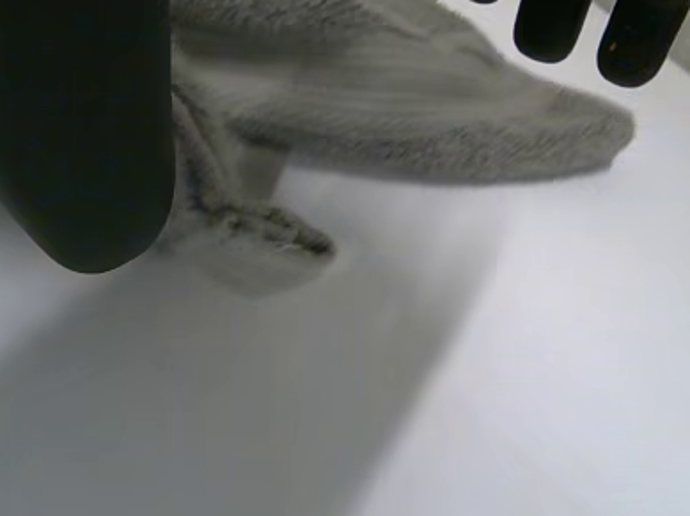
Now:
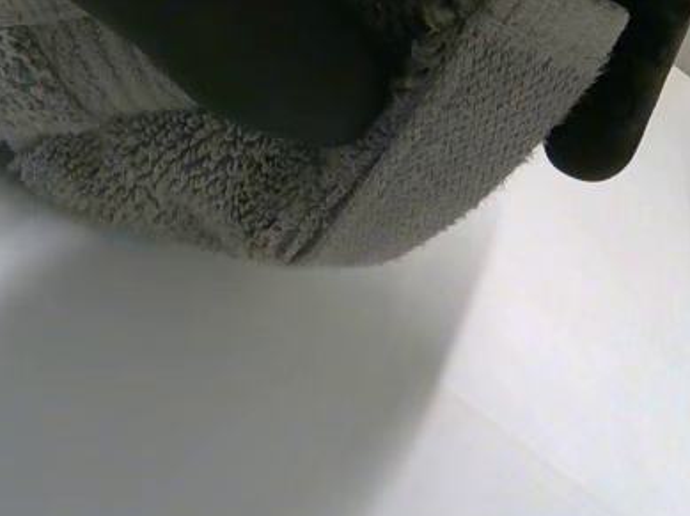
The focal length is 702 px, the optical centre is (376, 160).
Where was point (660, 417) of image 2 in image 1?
out of view
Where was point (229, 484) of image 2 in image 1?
out of view
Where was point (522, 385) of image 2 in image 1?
out of view
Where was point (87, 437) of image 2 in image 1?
out of view
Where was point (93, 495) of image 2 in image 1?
out of view
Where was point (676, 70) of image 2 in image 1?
out of view
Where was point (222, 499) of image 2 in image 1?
out of view
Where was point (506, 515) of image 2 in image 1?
out of view
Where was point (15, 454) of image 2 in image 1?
out of view
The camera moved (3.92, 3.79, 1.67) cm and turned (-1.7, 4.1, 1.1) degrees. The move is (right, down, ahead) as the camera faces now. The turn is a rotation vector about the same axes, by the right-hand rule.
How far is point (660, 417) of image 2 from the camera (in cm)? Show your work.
Same point in image 1: out of view, so can't triangulate
Depth ≈ 22.9 cm
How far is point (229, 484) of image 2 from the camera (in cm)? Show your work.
Same point in image 1: out of view, so can't triangulate
Depth ≈ 13.4 cm
